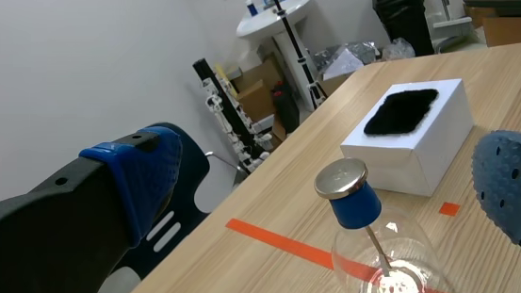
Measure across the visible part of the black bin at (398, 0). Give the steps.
Real size ≈ 27.7 cm
Edges: (379, 16), (424, 8)
Size in pixels = √((424 - 379)² + (16 - 8)²) = 46 px
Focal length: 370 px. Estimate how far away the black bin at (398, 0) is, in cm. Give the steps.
Depth = focal length · real size / size in pixels = 370 · 27.7 / 46 = 222.8 cm
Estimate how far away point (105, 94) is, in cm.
151.1
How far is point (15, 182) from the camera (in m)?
1.082
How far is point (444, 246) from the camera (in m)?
0.390
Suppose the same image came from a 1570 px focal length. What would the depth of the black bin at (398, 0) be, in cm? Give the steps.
Depth = focal length · real size / size in pixels = 1570 · 27.7 / 46 = 945.4 cm
